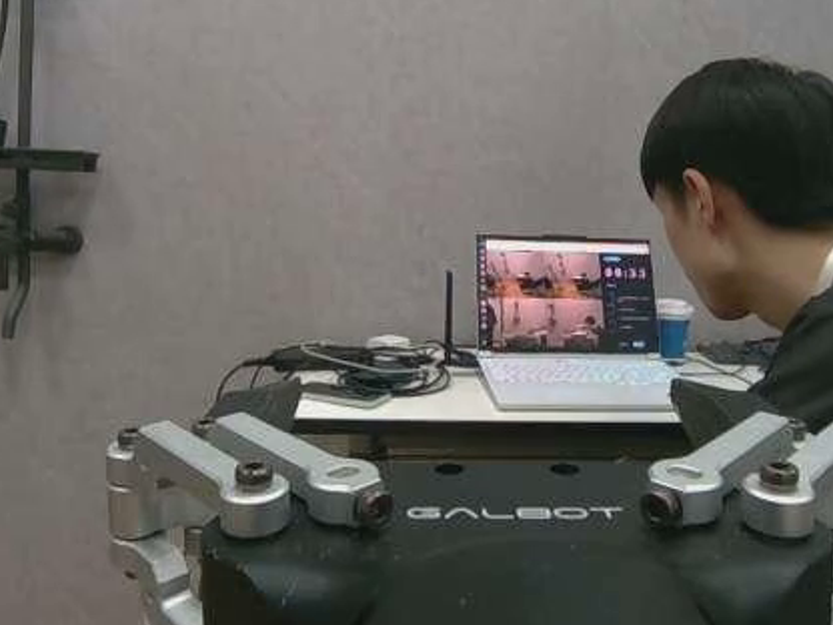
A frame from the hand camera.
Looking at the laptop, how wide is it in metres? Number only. 0.34
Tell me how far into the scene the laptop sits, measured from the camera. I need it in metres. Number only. 1.49
